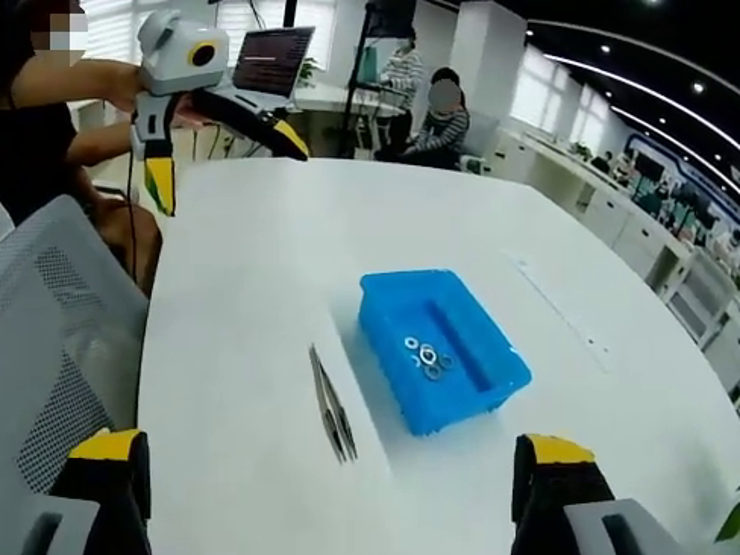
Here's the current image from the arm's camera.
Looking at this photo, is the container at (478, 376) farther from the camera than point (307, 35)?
No.
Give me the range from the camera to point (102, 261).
About 0.238 meters.
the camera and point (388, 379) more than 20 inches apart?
No.
